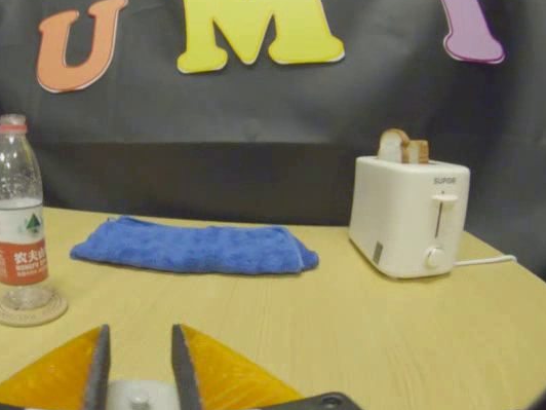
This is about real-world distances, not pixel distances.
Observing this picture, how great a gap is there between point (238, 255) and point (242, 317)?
13.9 centimetres

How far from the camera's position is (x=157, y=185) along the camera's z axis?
31.33 inches

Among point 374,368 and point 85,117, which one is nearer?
point 374,368

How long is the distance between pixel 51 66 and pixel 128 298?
947 mm

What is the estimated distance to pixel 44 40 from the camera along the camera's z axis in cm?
81.2

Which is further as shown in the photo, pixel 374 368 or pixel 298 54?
pixel 298 54

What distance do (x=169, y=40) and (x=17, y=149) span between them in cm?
63.5

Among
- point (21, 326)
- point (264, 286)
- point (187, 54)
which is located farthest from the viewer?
point (187, 54)

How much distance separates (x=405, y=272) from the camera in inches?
17.29

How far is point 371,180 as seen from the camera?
52.9cm

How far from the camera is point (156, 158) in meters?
0.78

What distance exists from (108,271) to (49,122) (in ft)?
2.46

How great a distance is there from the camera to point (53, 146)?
841mm

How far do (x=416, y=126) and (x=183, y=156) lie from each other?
536 millimetres

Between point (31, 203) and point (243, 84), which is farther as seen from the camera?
point (243, 84)

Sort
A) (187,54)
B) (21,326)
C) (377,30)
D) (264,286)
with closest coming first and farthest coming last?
(21,326)
(264,286)
(377,30)
(187,54)

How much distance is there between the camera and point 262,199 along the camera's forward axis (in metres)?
0.76

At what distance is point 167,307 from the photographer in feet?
1.05

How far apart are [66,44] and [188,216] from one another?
72.5 cm

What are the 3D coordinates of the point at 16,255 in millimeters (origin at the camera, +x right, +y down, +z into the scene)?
(-234, 56, 246)

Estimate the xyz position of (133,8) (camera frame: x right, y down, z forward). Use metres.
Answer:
(-0.320, -0.624, 0.736)

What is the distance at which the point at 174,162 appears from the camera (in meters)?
0.77

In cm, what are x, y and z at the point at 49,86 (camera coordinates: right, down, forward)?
(-65.8, -43.9, 82.6)
